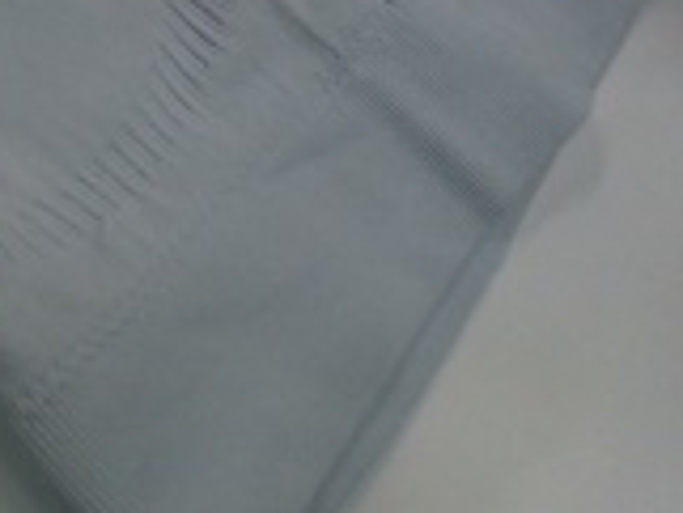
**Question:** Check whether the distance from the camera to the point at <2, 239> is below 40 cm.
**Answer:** yes

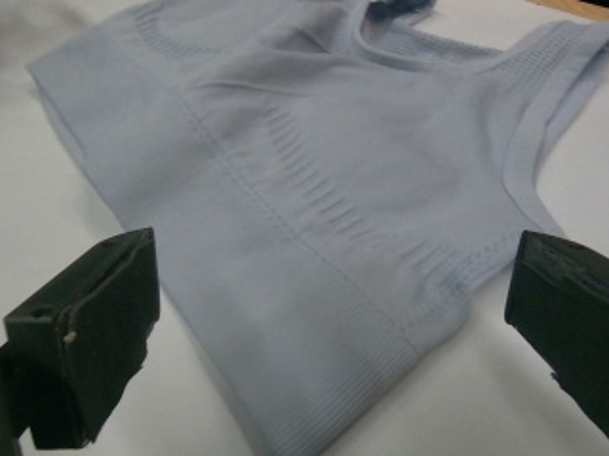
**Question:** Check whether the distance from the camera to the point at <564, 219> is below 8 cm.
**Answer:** no

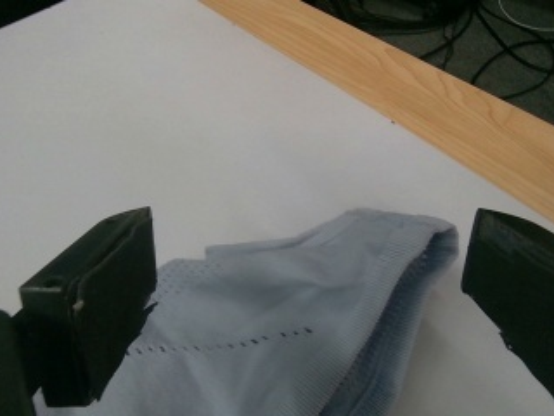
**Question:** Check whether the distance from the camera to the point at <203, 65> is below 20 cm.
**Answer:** no

